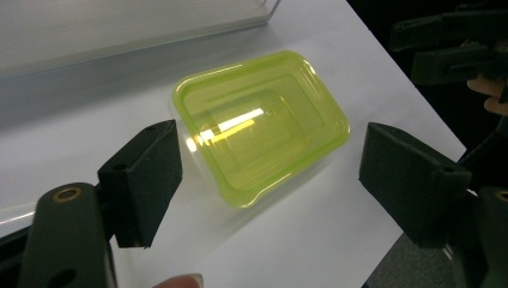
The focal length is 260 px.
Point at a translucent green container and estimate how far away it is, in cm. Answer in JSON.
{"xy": [265, 121], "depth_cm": 27.7}
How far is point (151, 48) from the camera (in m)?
0.258
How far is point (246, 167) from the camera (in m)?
0.247
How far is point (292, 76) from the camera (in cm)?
27.0
